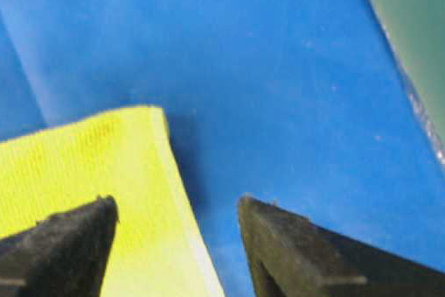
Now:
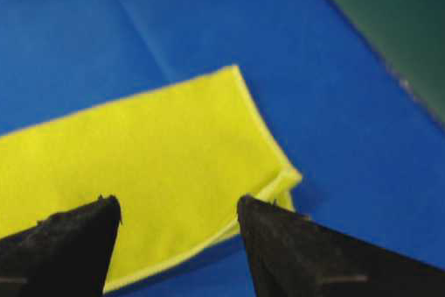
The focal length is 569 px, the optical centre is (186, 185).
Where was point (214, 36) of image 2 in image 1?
[139, 9]
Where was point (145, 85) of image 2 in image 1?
[11, 114]
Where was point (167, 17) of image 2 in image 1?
out of view
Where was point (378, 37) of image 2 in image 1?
[409, 31]
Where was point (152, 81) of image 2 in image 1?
[24, 105]
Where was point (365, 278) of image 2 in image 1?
on the gripper
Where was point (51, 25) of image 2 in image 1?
out of view
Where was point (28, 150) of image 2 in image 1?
out of view
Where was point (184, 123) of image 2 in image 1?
hidden
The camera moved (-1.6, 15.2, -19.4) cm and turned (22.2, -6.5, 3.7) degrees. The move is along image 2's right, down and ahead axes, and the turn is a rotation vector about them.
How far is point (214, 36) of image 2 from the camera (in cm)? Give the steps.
Match in image 1: (139, 9)
Lens distortion: small
With the camera's turn undone = (139, 9) rotated by (-22.2, 6.5, -3.7) degrees = (201, 236)
Disparity in y = 236 - 36 = 200 px
Pixels from centre = 236 - 185 = 51 px
Depth = (focal length · move down - pixels from centre · move ahead) / disparity = (569 · 15.2 - 51 · (-19.4)) / 200 = (8648.8 - (-989.4)) / 200 = 9638.2 / 200 = 48.2 cm
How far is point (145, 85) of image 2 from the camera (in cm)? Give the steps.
Match in image 1: (11, 114)
Lens distortion: small
With the camera's turn undone = (11, 114) rotated by (-22.2, 6.5, -3.7) degrees = (79, 347)
Disparity in y = 347 - 85 = 262 px
Pixels from centre = 347 - 185 = 162 px
Depth = (focal length · move down - pixels from centre · move ahead) / disparity = (569 · 15.2 - 162 · (-19.4)) / 262 = (8648.8 - (-3142.8)) / 262 = 11791.6 / 262 = 45.0 cm
